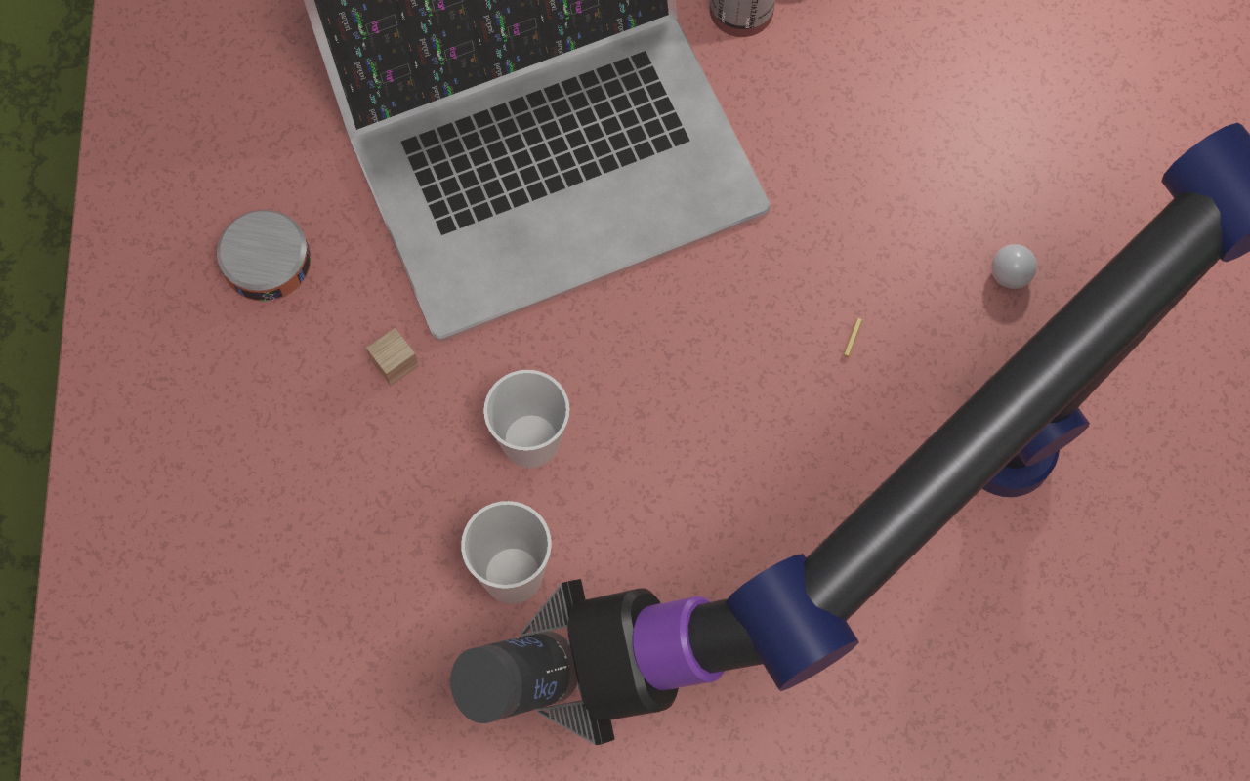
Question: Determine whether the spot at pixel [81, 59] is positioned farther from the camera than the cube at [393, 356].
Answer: yes

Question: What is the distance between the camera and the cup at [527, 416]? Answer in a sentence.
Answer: The cup at [527, 416] sits 5.4 feet from the camera.

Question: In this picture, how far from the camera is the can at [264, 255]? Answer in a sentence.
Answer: The camera is separated from the can at [264, 255] by 5.5 feet.

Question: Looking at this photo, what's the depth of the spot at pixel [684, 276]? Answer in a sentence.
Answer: From where the picture was taken, the spot at pixel [684, 276] is about 5.6 feet away.

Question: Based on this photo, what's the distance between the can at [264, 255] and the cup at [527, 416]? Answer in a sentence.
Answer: The Euclidean distance from the can at [264, 255] to the cup at [527, 416] measures 1.0 feet.

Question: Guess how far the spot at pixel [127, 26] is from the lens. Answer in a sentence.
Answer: The depth of the spot at pixel [127, 26] is 5.9 feet.

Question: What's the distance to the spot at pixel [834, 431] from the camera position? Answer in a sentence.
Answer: Along the camera's viewing axis, the spot at pixel [834, 431] is 5.4 feet out.

